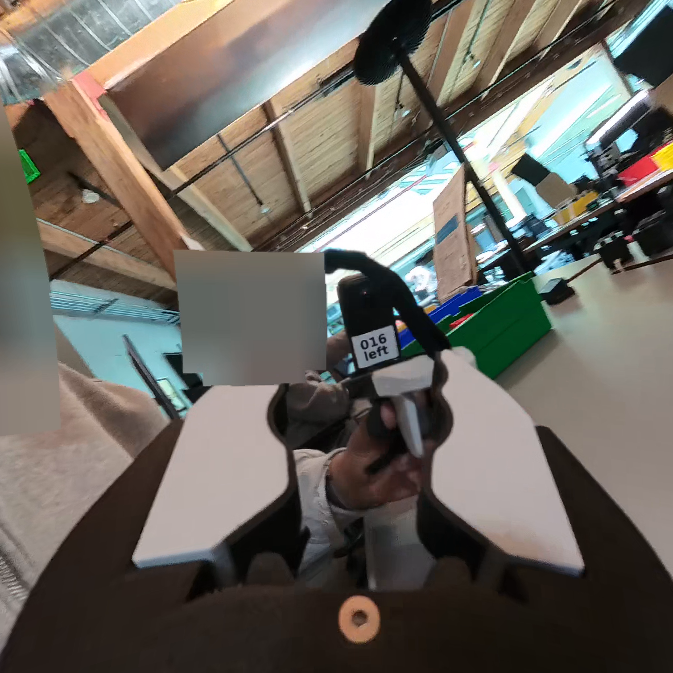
Q1. If I'm looking through this camera, how far away is point (x=86, y=136)? Tell me briefly.
A1. From the viewpoint of this photo, point (x=86, y=136) is 2.13 m away.

Q2. From the viewpoint of this shot, is point (x=17, y=611) under 0.4 m away? (yes/no)
A2. yes

Q3. So how far is point (x=105, y=206) from point (x=86, y=136)? Tell me briefly.
A3. The estimated distance from point (x=86, y=136) to point (x=105, y=206) is 2.12 m.

